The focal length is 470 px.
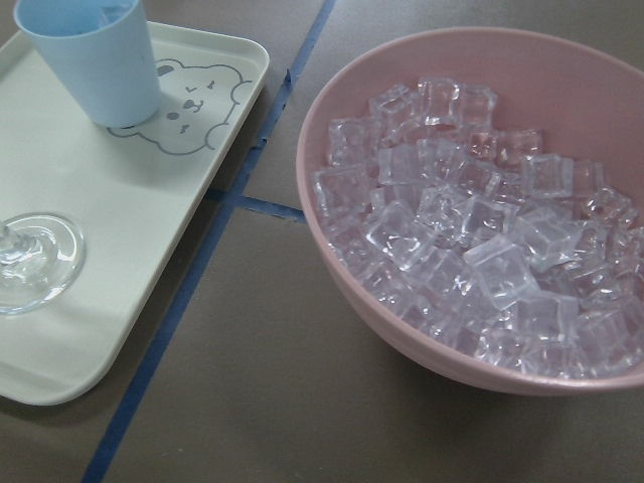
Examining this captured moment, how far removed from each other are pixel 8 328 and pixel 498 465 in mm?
275

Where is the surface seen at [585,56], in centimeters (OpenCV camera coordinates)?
(14.2, -10.2, 25.3)

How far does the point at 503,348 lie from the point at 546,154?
0.121 meters

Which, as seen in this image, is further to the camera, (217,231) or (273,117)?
(273,117)

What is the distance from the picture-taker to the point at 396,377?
9.95 inches

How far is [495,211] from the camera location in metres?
0.240

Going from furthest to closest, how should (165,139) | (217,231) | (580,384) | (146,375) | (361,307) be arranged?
(165,139) > (217,231) > (146,375) > (361,307) > (580,384)

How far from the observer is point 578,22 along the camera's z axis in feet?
1.406

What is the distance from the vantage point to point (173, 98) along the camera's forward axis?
0.369 m

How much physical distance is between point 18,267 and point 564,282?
1.010 ft

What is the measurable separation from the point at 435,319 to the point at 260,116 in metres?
0.225

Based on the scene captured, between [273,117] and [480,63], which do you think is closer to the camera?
[480,63]

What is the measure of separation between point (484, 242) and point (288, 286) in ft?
0.381

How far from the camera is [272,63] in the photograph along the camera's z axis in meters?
0.394

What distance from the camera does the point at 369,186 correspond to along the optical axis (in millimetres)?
245

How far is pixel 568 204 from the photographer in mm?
254

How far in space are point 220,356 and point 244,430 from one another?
4.2 centimetres

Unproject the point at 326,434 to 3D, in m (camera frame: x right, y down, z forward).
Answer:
(0.002, 0.096, 0.238)

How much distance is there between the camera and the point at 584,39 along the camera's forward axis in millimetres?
415

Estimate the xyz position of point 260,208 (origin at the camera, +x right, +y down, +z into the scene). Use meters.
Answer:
(-0.042, -0.024, 0.313)

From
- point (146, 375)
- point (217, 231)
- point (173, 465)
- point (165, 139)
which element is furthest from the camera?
point (165, 139)

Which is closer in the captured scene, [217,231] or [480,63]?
[480,63]

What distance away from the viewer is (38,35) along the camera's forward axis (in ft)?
0.915
